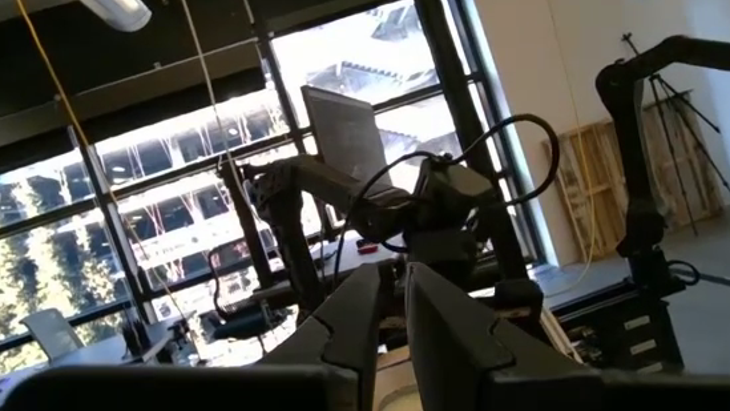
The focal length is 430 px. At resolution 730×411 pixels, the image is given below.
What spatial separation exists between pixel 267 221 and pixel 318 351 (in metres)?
0.664

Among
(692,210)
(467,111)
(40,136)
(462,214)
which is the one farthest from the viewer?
(692,210)

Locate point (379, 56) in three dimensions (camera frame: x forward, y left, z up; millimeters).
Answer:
(3479, -114, 1201)

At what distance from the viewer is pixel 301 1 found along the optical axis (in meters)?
3.296

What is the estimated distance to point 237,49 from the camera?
128.84 inches

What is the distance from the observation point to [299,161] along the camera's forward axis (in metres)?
0.663

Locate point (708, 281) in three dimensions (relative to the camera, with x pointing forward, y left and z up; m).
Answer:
(3.004, -2.348, -0.520)

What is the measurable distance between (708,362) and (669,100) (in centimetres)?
237.4

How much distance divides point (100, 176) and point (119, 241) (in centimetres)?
52.3

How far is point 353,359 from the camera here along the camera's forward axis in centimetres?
6.0

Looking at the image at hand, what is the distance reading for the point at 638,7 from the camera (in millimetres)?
3547

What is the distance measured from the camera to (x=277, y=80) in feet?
10.933

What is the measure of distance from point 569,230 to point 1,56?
4489 mm

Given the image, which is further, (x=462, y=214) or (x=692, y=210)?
(x=692, y=210)

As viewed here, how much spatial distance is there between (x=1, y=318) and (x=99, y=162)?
143.4 cm

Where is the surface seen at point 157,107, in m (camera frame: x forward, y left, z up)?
(3.248, 1.601, 0.758)

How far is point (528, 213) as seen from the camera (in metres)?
3.675

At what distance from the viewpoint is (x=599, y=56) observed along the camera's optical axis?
3.547m

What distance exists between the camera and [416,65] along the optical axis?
3.520 meters

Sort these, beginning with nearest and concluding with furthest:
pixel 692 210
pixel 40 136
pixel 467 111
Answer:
1. pixel 467 111
2. pixel 40 136
3. pixel 692 210

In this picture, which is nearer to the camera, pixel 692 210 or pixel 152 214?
pixel 152 214

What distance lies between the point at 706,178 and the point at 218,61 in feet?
13.582

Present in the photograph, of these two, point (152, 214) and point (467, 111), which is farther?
point (152, 214)
